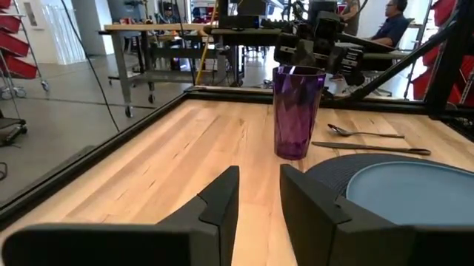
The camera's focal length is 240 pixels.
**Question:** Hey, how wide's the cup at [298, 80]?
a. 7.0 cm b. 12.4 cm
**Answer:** a. 7.0 cm

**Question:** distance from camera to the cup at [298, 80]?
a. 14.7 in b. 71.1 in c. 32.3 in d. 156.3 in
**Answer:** a. 14.7 in

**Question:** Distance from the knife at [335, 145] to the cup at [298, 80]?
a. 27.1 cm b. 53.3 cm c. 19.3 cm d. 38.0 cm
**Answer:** c. 19.3 cm

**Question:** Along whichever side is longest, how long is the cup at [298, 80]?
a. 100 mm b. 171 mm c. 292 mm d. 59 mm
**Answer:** b. 171 mm

